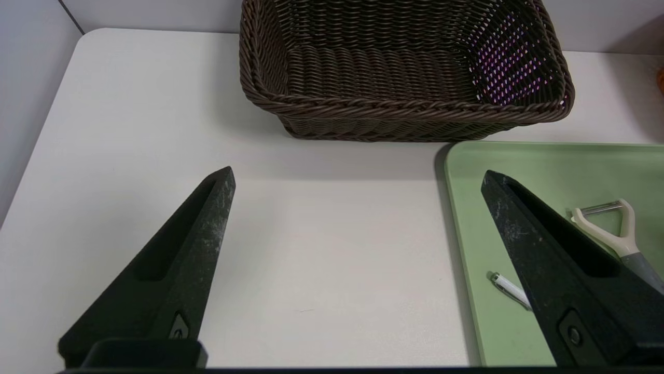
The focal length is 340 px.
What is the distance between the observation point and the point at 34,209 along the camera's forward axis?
0.31 m

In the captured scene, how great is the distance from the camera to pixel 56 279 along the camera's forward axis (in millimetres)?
286

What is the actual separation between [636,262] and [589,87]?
248 mm

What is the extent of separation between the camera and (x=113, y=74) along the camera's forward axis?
0.39 metres

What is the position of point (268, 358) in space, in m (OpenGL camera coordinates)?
(-0.052, -0.140, -0.275)

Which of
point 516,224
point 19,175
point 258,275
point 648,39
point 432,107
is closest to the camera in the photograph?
point 516,224

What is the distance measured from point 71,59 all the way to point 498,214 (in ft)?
1.59

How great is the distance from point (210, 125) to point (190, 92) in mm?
55

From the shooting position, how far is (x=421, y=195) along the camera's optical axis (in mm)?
351

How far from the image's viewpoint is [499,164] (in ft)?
1.22

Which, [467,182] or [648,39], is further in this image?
[648,39]

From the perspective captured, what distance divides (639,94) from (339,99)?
451 mm

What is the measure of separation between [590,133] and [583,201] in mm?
103

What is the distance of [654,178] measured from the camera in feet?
1.26

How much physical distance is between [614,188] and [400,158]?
0.24m

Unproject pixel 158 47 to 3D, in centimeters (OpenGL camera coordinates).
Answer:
(-21.3, 17.6, -40.9)

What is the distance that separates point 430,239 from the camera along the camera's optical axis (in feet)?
1.09

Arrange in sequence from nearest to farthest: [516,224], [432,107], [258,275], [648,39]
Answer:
[516,224] < [432,107] < [258,275] < [648,39]

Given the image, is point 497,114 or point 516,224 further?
point 497,114

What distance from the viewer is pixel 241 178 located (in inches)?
13.47

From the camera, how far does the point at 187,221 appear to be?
3.63 inches

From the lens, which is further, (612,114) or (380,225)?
(612,114)

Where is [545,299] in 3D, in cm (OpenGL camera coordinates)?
(5.7, -2.9, -8.8)
